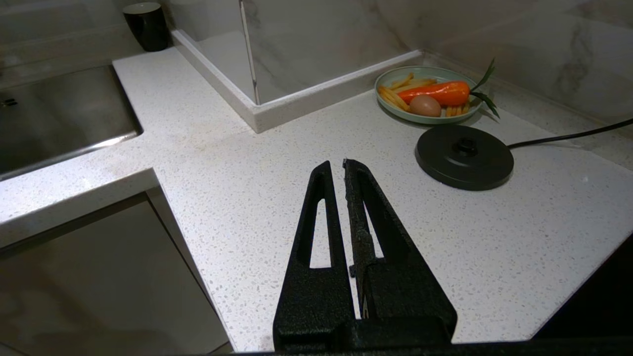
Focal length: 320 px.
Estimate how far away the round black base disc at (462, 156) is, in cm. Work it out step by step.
Physical size ≈ 13.7 cm
Edges: (417, 143), (511, 171)
Size in the image = √((511 - 417)² + (171 - 143)²) = 98 px
Depth = focal length · physical size / size in the image = 320 · 13.7 / 98 = 44.7 cm
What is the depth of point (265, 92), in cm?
52.9
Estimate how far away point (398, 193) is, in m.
0.438
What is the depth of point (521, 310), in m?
0.316
